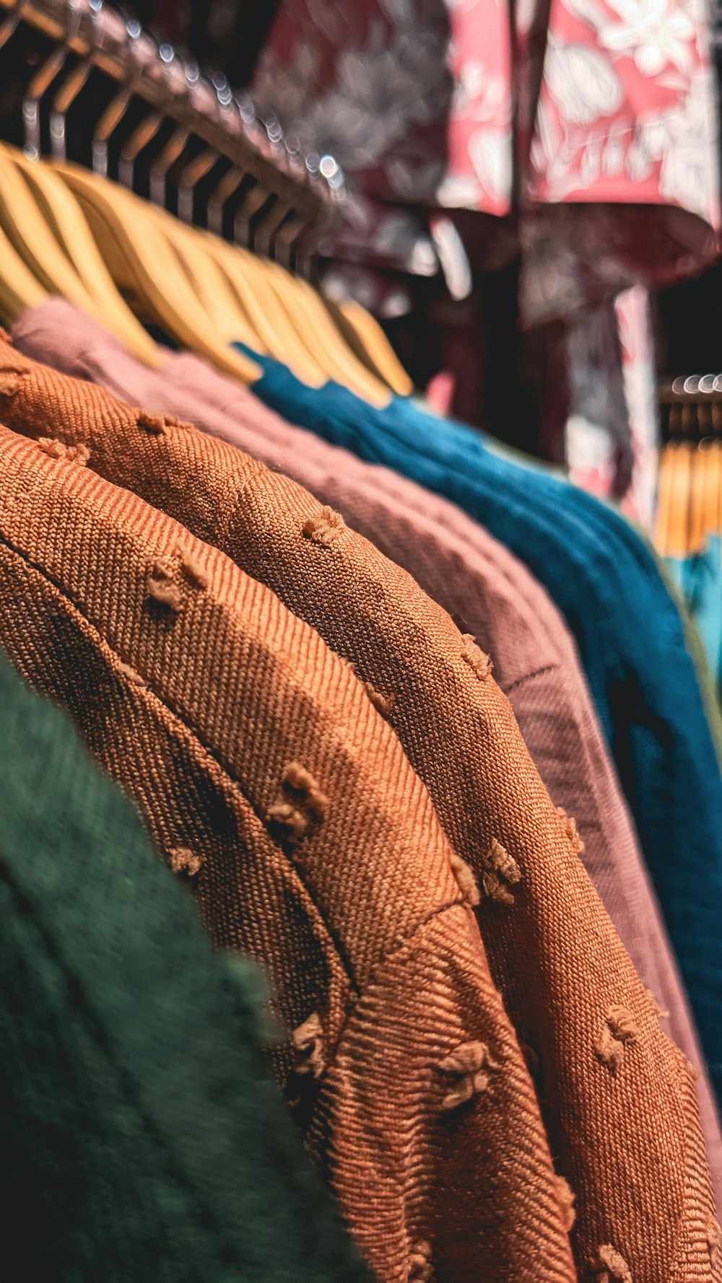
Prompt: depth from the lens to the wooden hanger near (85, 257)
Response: Approximately 65.1 cm.

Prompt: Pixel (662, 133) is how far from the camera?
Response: I'd say 93.1 cm.

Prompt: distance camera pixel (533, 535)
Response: Roughly 55.3 cm.

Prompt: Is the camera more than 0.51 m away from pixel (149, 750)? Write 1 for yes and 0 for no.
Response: 0

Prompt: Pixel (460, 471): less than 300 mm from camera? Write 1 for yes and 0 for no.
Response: 0

